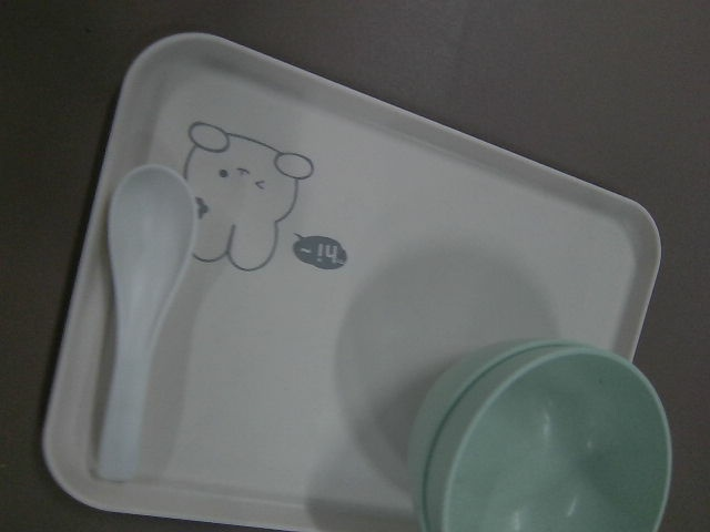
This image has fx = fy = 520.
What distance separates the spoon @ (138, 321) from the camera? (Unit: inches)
8.8
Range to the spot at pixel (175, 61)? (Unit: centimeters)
22.6
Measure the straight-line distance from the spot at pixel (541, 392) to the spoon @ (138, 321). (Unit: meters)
0.204
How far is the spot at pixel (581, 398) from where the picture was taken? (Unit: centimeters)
26.8
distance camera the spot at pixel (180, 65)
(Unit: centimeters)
22.8
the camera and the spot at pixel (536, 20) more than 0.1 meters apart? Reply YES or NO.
YES
